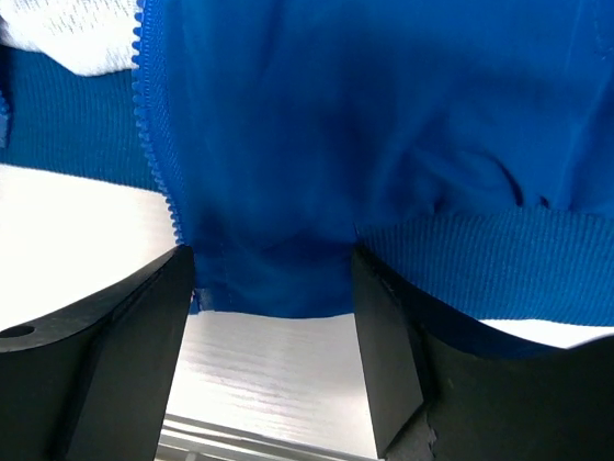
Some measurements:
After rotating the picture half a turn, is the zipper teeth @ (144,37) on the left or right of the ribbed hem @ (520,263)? right
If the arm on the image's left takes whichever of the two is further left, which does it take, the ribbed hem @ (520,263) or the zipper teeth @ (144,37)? the zipper teeth
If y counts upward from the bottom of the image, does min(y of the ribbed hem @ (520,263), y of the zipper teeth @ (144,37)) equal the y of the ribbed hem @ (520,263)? yes
